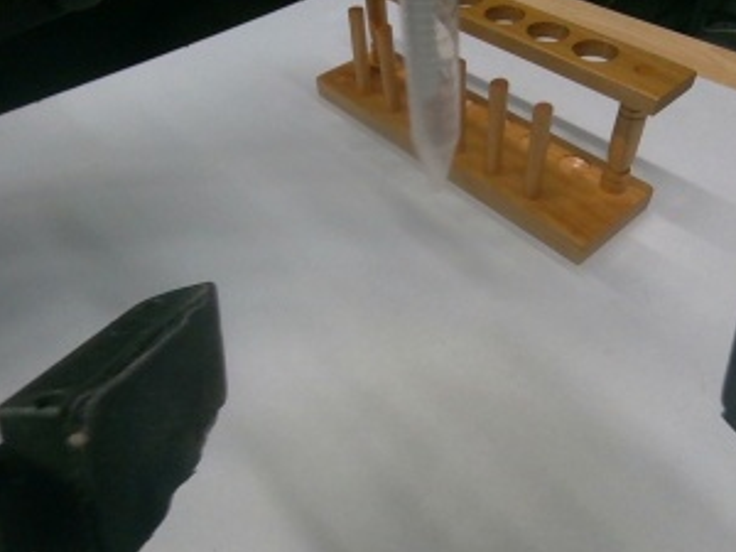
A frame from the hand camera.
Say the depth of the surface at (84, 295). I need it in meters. 0.299 meters
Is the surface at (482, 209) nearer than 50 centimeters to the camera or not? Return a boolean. True
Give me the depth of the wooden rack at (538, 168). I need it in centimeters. 27.4 centimeters
